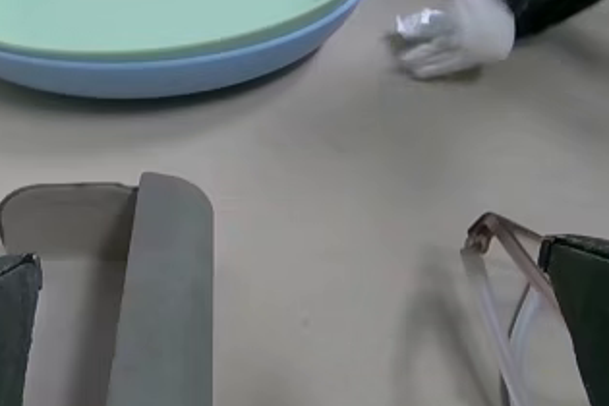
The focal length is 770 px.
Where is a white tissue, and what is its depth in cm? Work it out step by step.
Position in the image: (463, 37)
Edge pixels: (394, 40), (508, 10)
Apparent size = √((508 - 394)² + (40 - 10)²) = 118 px
Physical size ≈ 4.7 cm
Distance from the camera = focal length × physical size / apparent size = 770 × 4.7 / 118 = 30.7 cm
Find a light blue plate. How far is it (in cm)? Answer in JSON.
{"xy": [223, 68], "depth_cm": 26.3}
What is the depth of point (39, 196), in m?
0.191
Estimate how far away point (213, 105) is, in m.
0.277
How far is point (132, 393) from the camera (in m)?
0.133
